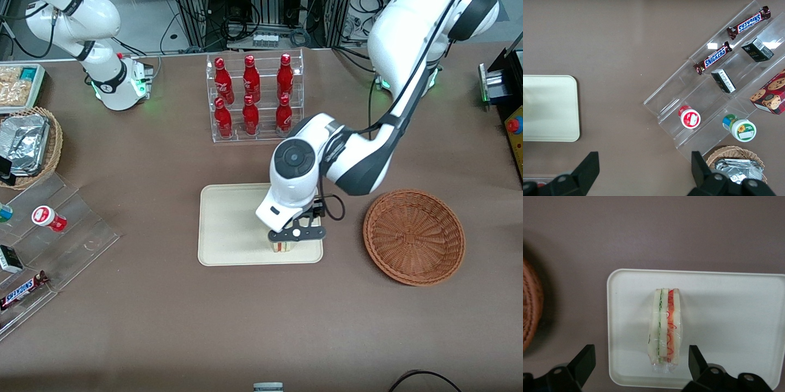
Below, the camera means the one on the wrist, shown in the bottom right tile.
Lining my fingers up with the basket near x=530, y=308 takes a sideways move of 213 millimeters left.
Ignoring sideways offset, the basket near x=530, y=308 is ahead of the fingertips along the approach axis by 127 millimeters.
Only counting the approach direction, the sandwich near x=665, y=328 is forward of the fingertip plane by 103 millimeters.
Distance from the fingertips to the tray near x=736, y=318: 252 millimeters.
